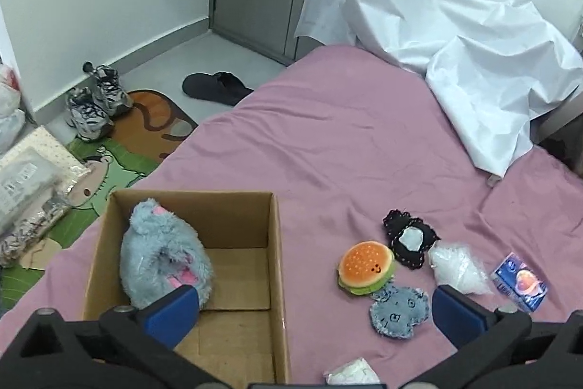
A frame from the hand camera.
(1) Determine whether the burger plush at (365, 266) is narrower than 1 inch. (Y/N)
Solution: N
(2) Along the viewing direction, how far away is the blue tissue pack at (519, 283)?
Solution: 37.0 centimeters
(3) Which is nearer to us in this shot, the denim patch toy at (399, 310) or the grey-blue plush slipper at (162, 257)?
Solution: the grey-blue plush slipper
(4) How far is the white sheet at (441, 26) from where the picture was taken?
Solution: 66.9 centimeters
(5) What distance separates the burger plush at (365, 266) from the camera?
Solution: 35.0 centimeters
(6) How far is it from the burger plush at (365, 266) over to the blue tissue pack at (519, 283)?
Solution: 19.7 centimeters
